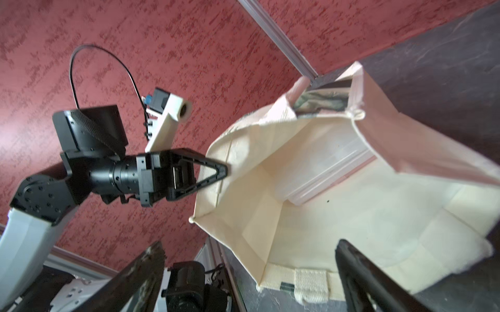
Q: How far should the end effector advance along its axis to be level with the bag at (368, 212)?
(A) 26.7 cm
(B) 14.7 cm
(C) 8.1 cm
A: B
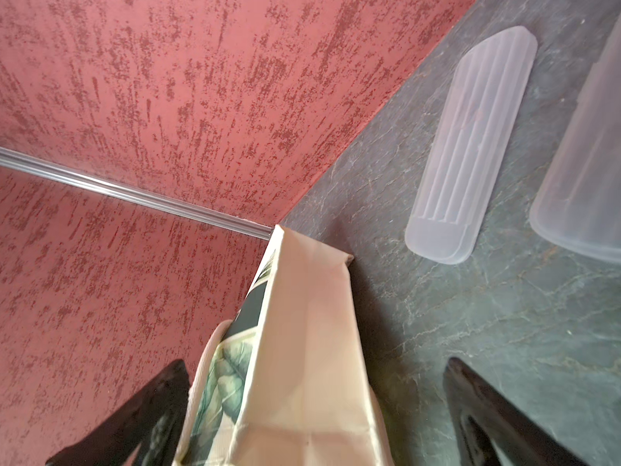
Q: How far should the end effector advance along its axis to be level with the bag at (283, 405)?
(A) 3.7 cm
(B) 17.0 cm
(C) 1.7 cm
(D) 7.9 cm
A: D
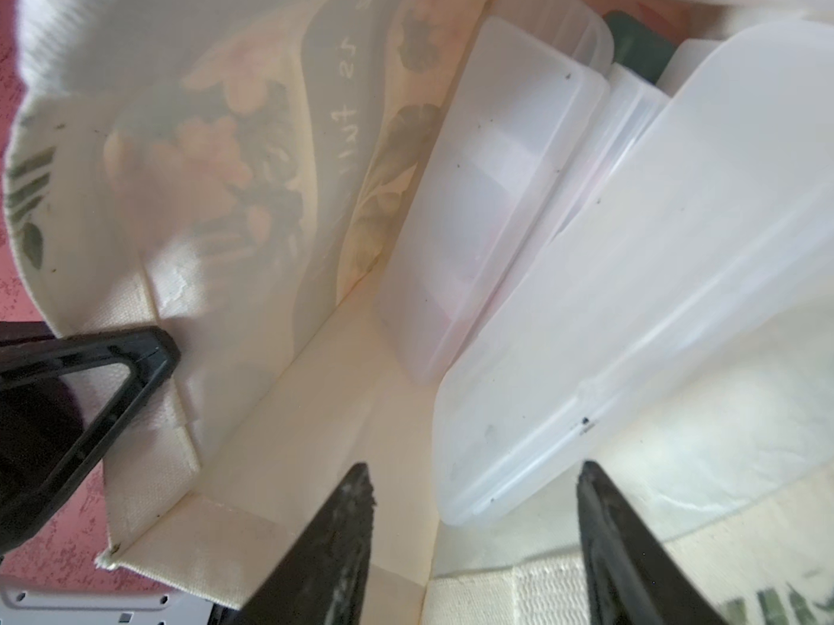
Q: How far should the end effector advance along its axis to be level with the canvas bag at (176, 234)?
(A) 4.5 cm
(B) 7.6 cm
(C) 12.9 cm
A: B
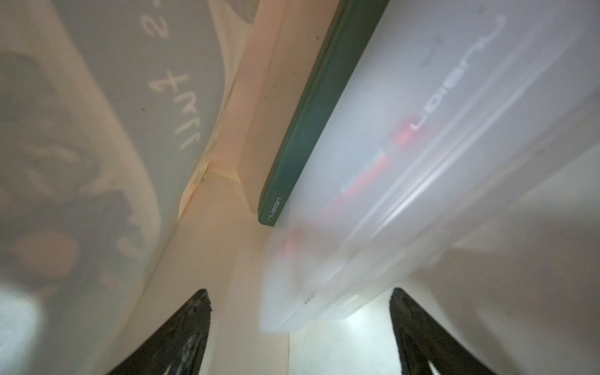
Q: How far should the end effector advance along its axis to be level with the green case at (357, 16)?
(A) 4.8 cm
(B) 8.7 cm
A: A
